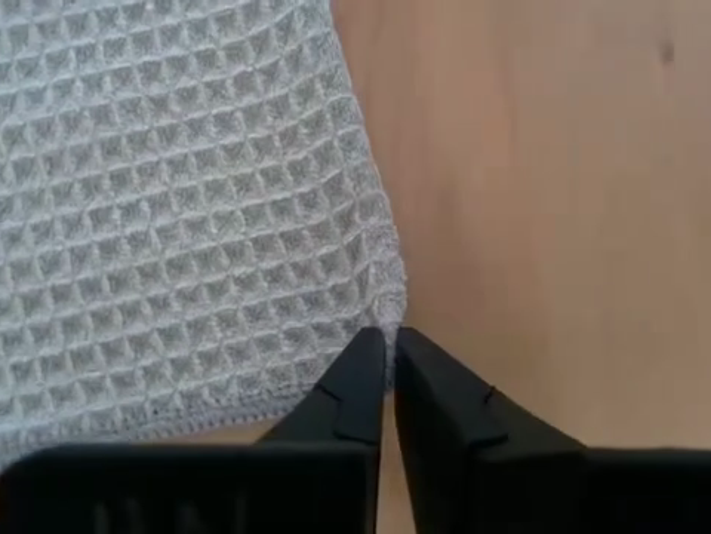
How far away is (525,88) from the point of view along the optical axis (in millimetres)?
125

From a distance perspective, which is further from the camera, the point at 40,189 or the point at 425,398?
the point at 40,189

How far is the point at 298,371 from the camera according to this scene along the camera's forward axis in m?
0.116

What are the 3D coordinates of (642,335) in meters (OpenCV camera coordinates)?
(0.074, 0.018, 0.124)

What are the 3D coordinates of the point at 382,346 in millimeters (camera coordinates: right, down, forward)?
(5, 16, 94)

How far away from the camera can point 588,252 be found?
0.124 m

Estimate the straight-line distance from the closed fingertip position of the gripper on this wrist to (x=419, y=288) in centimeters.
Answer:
2.0

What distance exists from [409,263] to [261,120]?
51 millimetres

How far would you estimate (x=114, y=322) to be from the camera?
114 millimetres

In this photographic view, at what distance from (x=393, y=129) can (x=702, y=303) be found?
93mm

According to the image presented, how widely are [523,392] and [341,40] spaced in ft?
0.329

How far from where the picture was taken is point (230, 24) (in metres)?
0.119

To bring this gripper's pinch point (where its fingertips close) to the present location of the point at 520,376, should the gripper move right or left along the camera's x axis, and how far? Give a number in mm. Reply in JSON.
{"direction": "right", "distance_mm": 33}

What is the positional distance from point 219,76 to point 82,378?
0.080 meters

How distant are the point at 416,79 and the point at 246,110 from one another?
0.144ft

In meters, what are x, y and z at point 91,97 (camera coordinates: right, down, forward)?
(-0.065, -0.042, 0.116)

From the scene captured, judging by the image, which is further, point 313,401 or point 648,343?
point 648,343

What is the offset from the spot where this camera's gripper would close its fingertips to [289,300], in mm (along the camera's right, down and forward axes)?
(-24, -12, 7)

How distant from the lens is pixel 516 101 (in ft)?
0.409

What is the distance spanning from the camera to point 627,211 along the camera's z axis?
12.6 centimetres

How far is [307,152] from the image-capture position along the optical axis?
11.7 centimetres

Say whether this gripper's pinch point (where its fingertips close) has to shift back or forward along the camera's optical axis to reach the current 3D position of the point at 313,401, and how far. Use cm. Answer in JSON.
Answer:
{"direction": "back", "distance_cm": 4.0}

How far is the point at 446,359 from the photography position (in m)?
0.088

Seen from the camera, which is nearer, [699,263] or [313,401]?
[313,401]
